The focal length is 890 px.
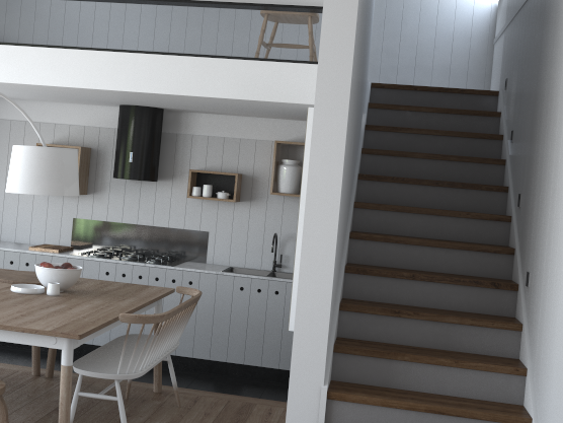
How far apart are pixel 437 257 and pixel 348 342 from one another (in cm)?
96

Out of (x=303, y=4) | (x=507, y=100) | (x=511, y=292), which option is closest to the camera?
(x=511, y=292)

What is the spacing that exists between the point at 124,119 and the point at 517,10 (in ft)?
11.6

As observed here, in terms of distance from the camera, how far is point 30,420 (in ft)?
17.9

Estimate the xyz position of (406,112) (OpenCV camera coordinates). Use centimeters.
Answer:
(96, -77, 698)

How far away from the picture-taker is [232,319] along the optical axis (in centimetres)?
780

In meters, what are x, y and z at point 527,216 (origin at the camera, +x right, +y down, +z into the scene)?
(1.42, 0.03, 5.33)

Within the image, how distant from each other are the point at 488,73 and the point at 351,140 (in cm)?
326

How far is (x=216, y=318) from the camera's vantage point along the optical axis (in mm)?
7820

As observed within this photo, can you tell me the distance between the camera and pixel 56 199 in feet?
28.1

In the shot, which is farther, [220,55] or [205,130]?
[205,130]

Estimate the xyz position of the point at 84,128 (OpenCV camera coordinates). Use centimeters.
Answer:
(-190, -80, 849)

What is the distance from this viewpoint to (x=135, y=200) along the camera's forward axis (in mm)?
8455

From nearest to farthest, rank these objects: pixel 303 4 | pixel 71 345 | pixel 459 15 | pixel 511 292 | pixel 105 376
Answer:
pixel 71 345, pixel 105 376, pixel 511 292, pixel 303 4, pixel 459 15

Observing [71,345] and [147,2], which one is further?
[147,2]

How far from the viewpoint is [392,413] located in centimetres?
459

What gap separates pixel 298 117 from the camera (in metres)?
7.81

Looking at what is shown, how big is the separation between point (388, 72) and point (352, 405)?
4.22m

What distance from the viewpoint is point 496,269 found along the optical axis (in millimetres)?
5590

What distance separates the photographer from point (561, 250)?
13.9 ft

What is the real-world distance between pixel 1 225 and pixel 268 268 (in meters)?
2.68

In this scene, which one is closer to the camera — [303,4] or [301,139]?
[303,4]

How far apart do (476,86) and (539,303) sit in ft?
12.3
